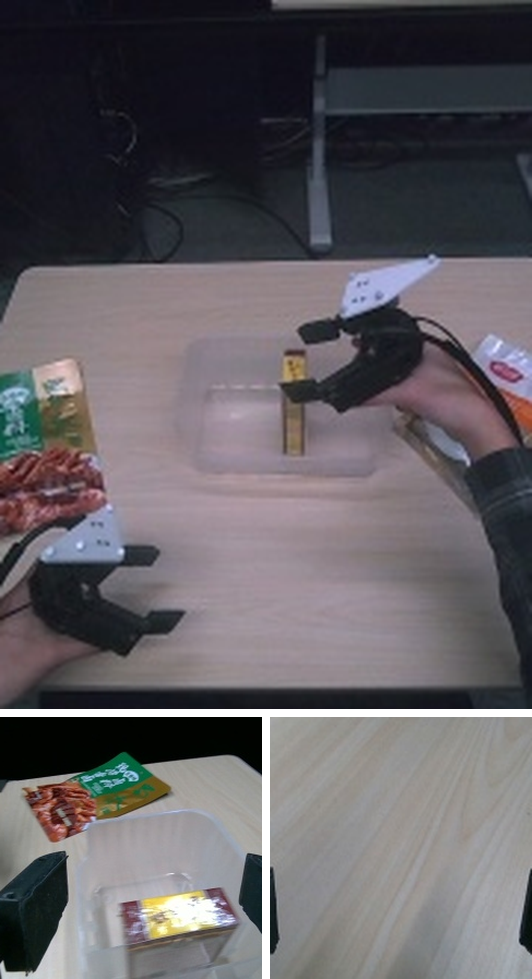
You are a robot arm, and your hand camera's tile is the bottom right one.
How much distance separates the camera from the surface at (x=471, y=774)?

Approx. 19.6 cm.

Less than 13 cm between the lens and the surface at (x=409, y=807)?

No.

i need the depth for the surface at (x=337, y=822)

Approx. 16.0 cm.

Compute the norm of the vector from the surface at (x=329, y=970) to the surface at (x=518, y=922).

Approx. 8.1 cm.

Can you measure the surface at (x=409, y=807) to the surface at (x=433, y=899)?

Approx. 4.9 cm.

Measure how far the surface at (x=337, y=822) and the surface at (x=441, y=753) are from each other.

Approx. 7.6 cm.

